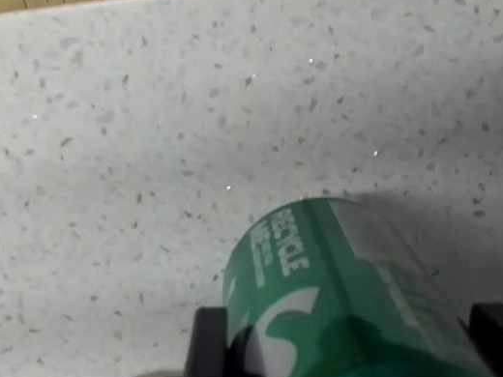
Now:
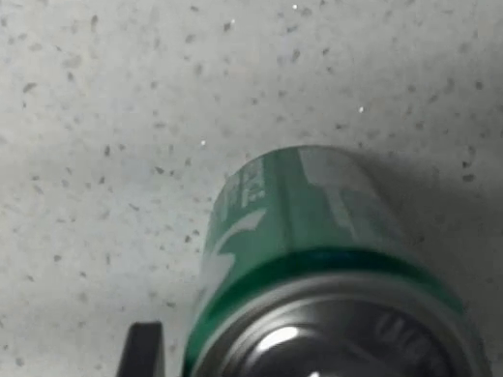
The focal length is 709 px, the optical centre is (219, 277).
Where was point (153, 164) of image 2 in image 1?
[181, 209]
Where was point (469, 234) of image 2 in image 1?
[482, 265]
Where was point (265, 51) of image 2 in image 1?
[284, 102]
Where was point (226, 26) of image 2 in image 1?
[247, 80]
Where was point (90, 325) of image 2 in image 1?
[125, 359]
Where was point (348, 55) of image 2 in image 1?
[362, 103]
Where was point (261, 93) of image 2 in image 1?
[281, 140]
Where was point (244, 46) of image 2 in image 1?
[264, 99]
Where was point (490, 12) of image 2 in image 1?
[494, 60]
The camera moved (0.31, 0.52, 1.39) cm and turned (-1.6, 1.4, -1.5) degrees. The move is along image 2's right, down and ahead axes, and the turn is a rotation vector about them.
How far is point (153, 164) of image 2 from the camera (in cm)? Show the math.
Same point in image 1: (181, 209)
Lens distortion: small
With the camera's turn undone = (181, 209) rotated by (1.6, -1.4, 1.5) degrees = (166, 188)
Disparity in y = 188 − 164 = 24 px
Pixels from centre = 188 − 277 = -89 px
Depth = (focal length × move down − pixels from centre × move ahead) / disparity = (709 × 0.52 − (-89) × 1.39) / 24 = (368.68 − (-123.71)) / 24 = 492.39 / 24 = 20.5 cm
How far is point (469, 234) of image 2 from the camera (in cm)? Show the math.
Same point in image 1: (482, 265)
Lens distortion: small
With the camera's turn undone = (482, 265) rotated by (1.6, -1.4, 1.5) degrees = (463, 252)
Disparity in y = 252 − 234 = 18 px
Pixels from centre = 252 − 277 = -25 px
Depth = (focal length × move down − pixels from centre × move ahead) / disparity = (709 × 0.52 − (-25) × 1.39) / 18 = (368.68 − (-34.75)) / 18 = 403.43 / 18 = 22.4 cm
